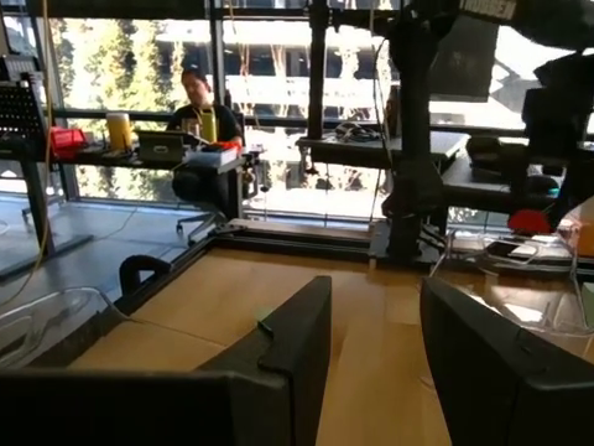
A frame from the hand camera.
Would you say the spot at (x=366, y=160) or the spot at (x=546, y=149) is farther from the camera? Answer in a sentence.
Between the spot at (x=366, y=160) and the spot at (x=546, y=149), the more distant from the lens is the spot at (x=366, y=160).
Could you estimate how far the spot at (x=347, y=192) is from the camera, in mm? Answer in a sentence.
From the viewpoint of this photo, the spot at (x=347, y=192) is 3356 mm away.
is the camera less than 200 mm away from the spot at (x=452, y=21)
no
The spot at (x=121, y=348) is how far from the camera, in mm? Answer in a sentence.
The spot at (x=121, y=348) lies at roughly 499 mm from the camera.
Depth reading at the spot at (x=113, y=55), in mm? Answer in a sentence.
From the lens, the spot at (x=113, y=55) is about 3450 mm away.
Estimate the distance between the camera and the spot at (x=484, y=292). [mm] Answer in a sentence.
The range from the camera to the spot at (x=484, y=292) is 623 mm.
